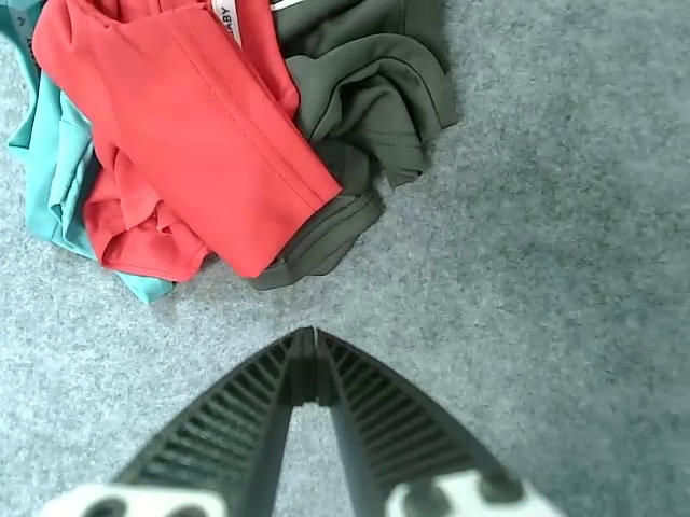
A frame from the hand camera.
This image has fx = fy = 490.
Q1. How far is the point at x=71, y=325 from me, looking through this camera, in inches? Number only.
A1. 10.0

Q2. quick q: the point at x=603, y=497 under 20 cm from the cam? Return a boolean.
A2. False

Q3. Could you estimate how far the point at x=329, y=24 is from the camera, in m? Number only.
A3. 0.200

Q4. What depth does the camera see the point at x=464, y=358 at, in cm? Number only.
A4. 25.1

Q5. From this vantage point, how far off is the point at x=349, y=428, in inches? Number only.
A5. 3.7

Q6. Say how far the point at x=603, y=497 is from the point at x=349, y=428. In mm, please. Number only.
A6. 234

